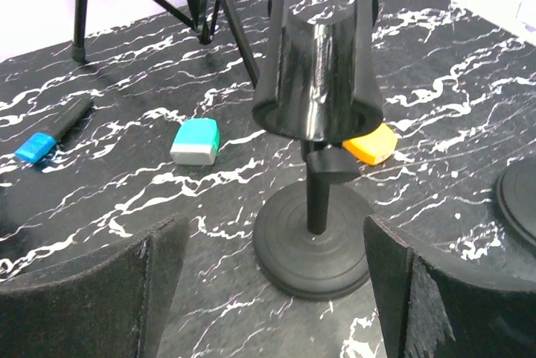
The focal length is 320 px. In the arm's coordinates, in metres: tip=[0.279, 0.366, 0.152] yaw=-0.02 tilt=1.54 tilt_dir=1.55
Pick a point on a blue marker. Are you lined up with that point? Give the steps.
Blue marker: pixel (37, 145)
Going straight down, the gripper lands at: (274, 220)
Offset right in the image ~ -0.277 m
Offset up in the image ~ 0.176 m
Image right, in the arm's axes = (cos(yaw), sin(yaw)) = (cos(-0.02), sin(-0.02)) = (1.000, -0.020)
Image up, in the arm's axes = (-sin(yaw), cos(yaw)) = (0.020, 1.000)
Move = offset right * image right + offset up * image up = -0.277 * (1.000, -0.020) + 0.176 * (0.020, 1.000) = (-0.273, 0.182) m
New position = tip + move = (0.279, 0.366) + (-0.273, 0.182) = (0.006, 0.548) m
Length of the move = sqrt((-0.273)**2 + 0.182**2) = 0.328 m
Lined up (within 0.02 m)? 0.328 >= 0.02, so no
